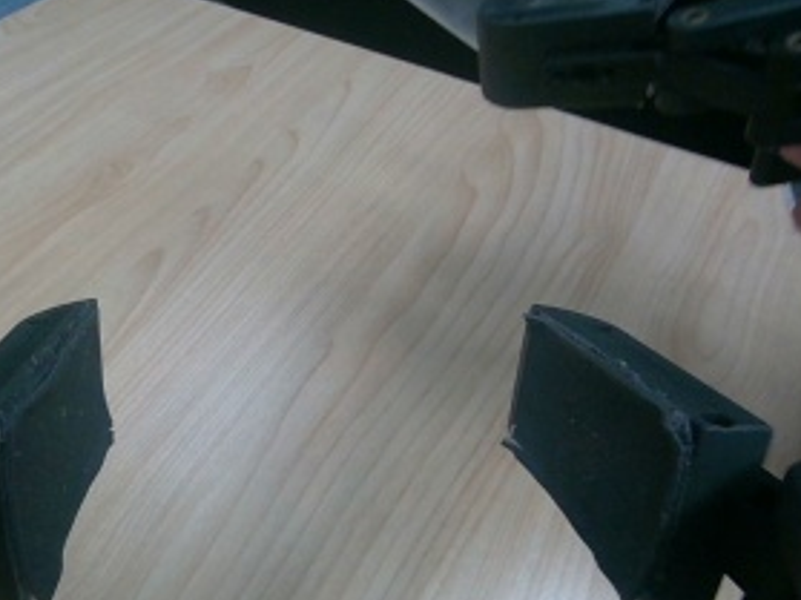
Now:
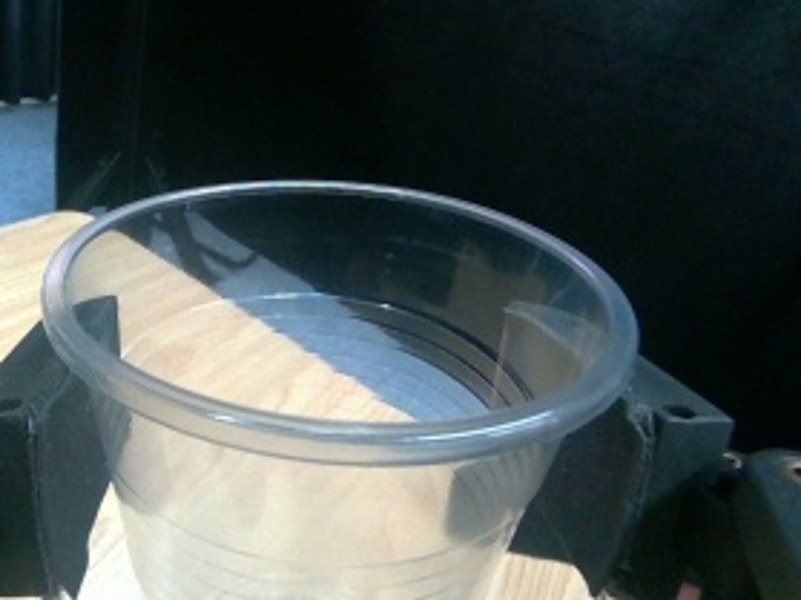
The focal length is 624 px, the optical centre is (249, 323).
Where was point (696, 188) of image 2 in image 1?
out of view
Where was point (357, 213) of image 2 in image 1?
moved
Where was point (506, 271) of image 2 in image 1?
moved
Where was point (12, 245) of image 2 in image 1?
[52, 15]
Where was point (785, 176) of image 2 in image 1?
out of view
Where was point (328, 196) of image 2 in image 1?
out of view
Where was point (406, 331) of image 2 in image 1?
out of view
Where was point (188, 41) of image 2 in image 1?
out of view
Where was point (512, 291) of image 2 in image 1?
out of view
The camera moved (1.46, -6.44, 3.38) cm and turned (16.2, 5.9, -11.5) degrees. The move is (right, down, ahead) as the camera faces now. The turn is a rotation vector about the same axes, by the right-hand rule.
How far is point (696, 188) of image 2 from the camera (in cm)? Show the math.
Match in image 1: out of view, so can't triangulate
Depth ≈ 85.1 cm
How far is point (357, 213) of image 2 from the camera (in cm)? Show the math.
Match in image 1: it moved, so can't triangulate
Depth ≈ 13.1 cm
